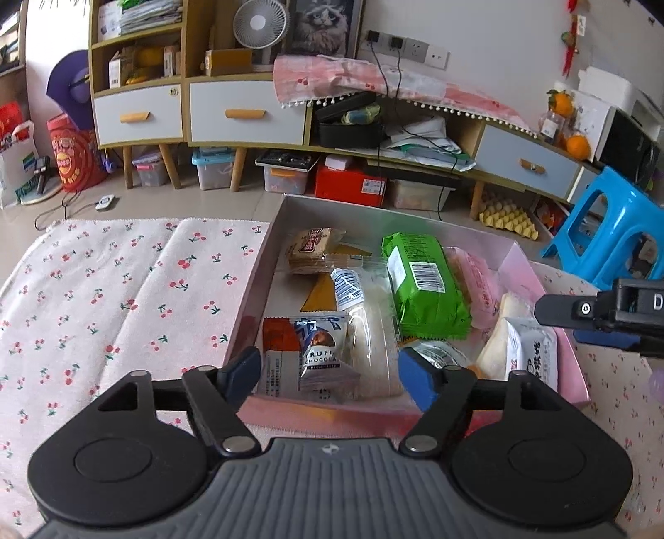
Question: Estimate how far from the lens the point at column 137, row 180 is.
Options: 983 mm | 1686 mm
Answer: 983 mm

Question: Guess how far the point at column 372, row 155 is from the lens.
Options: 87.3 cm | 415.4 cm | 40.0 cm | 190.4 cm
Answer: 87.3 cm

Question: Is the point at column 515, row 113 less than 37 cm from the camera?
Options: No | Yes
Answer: No

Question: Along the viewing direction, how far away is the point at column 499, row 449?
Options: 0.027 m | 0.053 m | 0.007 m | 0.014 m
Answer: 0.053 m

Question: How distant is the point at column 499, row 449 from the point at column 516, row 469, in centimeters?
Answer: 0.8 cm

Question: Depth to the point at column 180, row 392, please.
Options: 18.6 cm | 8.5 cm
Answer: 8.5 cm

